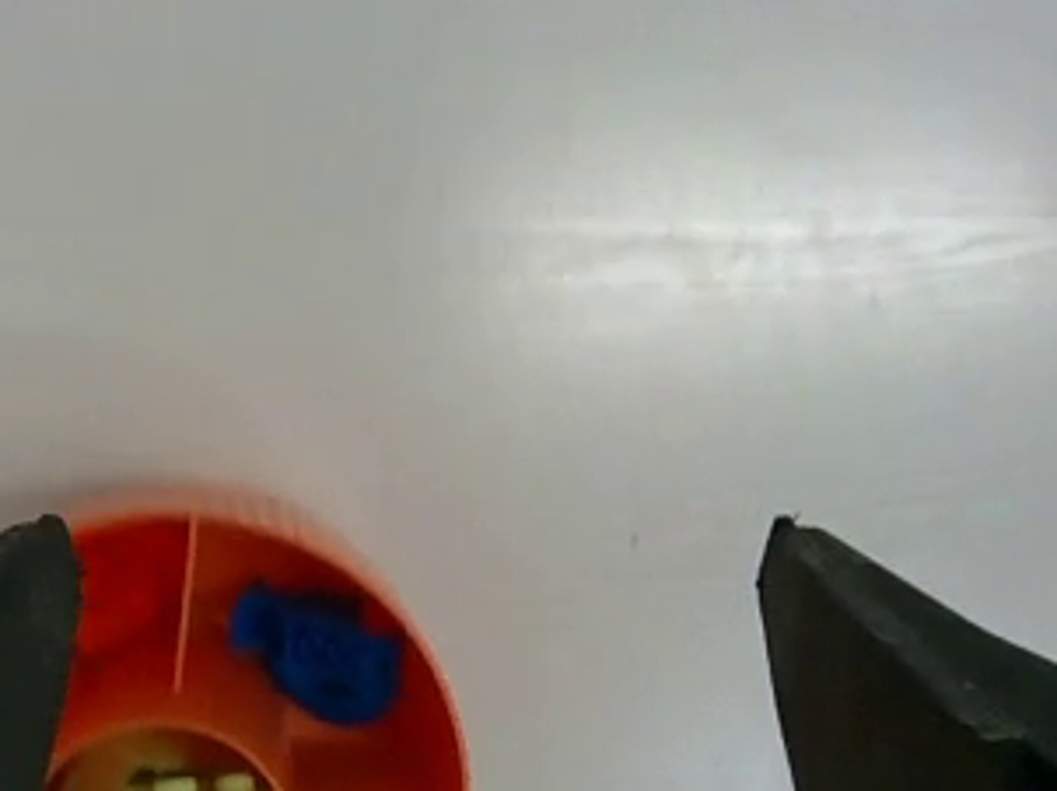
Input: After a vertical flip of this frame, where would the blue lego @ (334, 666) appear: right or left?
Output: Left.
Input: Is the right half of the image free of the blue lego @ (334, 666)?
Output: Yes.
